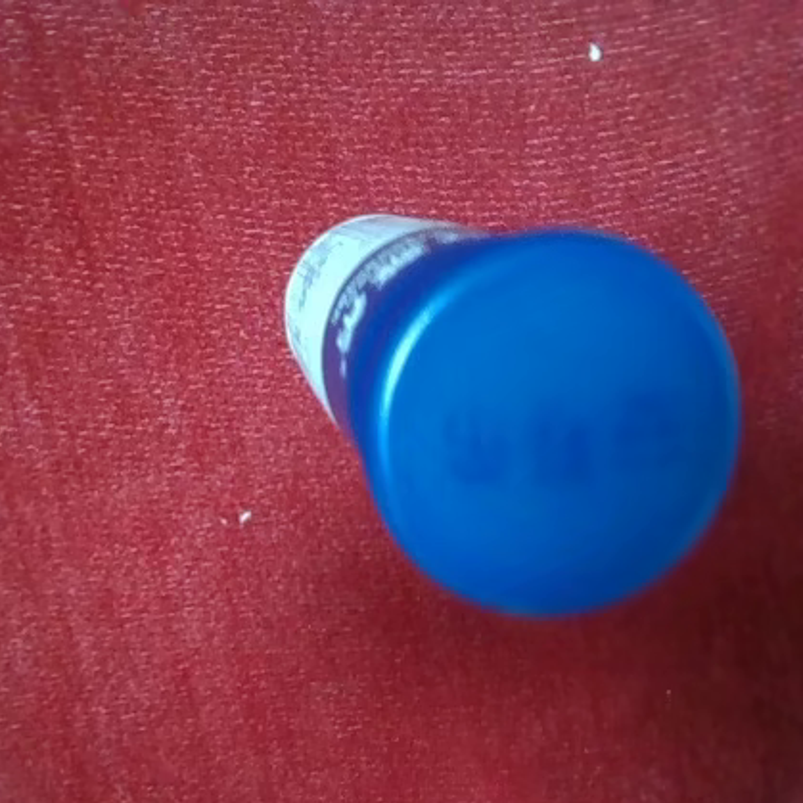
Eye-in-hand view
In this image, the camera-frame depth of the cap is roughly 5.8 inches.
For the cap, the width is 1.9 inches.
